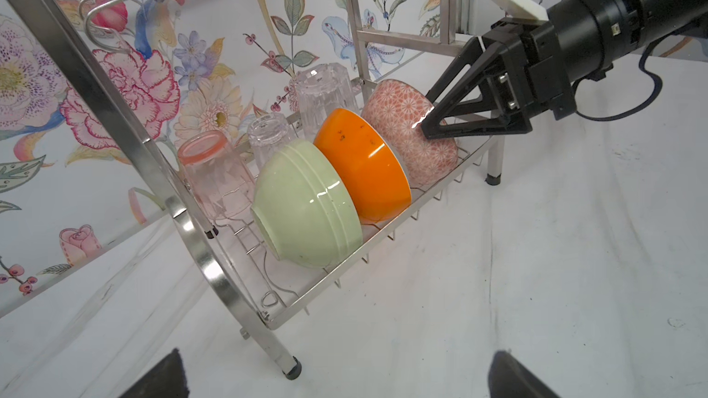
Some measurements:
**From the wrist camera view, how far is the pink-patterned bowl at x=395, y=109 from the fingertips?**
Approx. 23.5 centimetres.

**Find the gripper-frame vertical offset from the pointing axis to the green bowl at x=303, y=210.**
Down 3.0 centimetres.

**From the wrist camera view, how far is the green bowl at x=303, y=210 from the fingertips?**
Approx. 15.2 centimetres.

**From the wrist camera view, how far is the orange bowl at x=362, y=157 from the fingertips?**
Approx. 18.6 centimetres.

